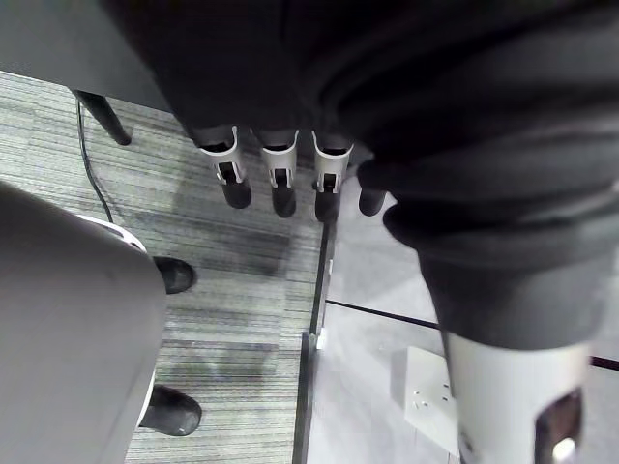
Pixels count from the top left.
The spot at x=204, y=447 — depth (inches)? Tell me briefly.
Its depth is about 22.4 inches.

What's the extra depth of the white outlet plate near x=426, y=397 beyond the spot at x=36, y=260 (inches)? Tell me briefly.
The white outlet plate near x=426, y=397 sits 8.0 inches further back.

Estimate the distance that separates the spot at x=36, y=260 and the white outlet plate near x=426, y=397. In inches, please. Tell me briefly.
Just about 13.8 inches.

What distance separates the spot at x=22, y=385 from the camera (inches)? Tell me briefly.
I'd estimate 4.2 inches.

Quick one: depth of the spot at x=4, y=276 (inches)? Tell me briefly.
Around 4.1 inches.

i need the depth for the spot at x=31, y=283
In inches, please. Tell me briefly.
Looks like 4.5 inches.

